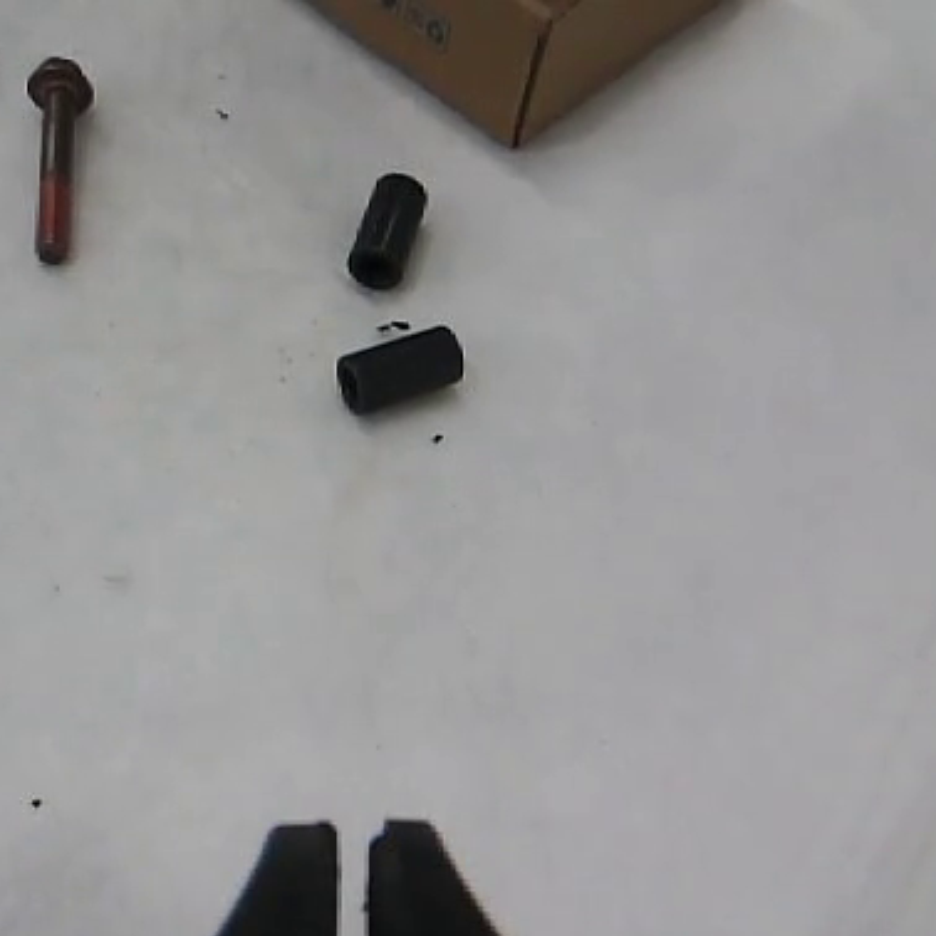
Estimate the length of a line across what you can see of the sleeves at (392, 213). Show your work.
Physical size ≈ 3.9 cm
Edge pixels: (368, 288), (406, 173)
Size in pixels = √((406 - 368)² + (288 - 173)²) = 121 px
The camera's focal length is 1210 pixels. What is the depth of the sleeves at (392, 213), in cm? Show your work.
Depth = focal length · physical size / size in pixels = 1210 · 3.9 / 121 = 39.0 cm
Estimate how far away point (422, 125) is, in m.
0.418
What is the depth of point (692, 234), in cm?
40.7
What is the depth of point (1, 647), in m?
0.310
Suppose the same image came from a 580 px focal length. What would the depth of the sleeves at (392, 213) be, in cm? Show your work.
Depth = focal length · physical size / size in pixels = 580 · 3.9 / 121 = 18.7 cm
